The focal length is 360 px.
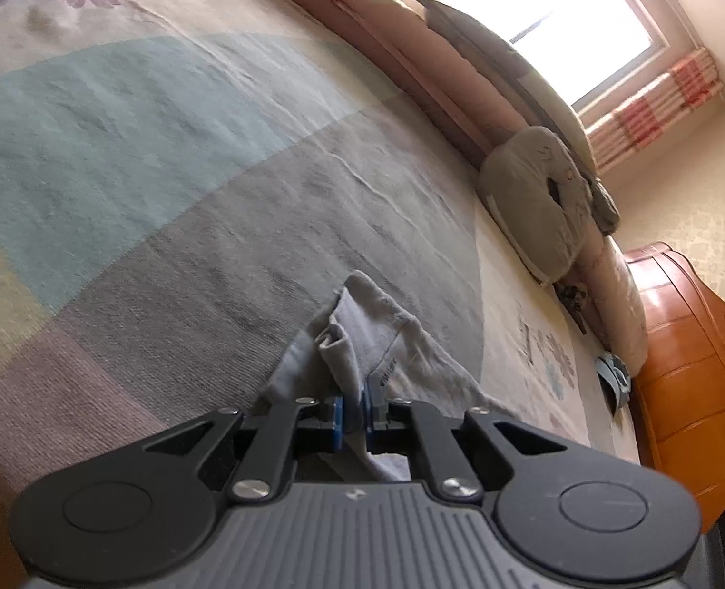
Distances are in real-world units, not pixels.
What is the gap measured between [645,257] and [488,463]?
83.83 inches

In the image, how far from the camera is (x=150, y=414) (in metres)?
0.108

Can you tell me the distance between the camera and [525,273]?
2.057 ft

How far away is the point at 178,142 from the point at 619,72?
2975 millimetres

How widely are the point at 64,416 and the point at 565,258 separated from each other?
31.34 inches

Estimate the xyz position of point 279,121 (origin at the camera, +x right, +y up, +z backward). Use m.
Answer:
(-0.070, 0.149, -0.274)

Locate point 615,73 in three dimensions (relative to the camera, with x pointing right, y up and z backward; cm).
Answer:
(187.6, 163.6, -172.9)

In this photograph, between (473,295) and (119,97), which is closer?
(119,97)

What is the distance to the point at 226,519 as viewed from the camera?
5.0cm

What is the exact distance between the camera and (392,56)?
72.2cm

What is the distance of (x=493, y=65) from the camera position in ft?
2.425

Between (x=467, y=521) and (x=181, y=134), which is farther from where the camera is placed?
(x=181, y=134)

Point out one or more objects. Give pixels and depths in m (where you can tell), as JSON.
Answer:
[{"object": "wooden footboard", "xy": [683, 361]}, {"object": "bed cover", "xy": [169, 218], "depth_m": 0.154}, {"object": "pale grey garment", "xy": [383, 347], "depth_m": 0.185}]

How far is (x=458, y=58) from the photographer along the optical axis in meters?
0.710

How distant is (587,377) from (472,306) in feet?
1.634

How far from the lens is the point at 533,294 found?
23.28 inches

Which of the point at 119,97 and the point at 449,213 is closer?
the point at 119,97

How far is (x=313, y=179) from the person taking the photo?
0.856ft
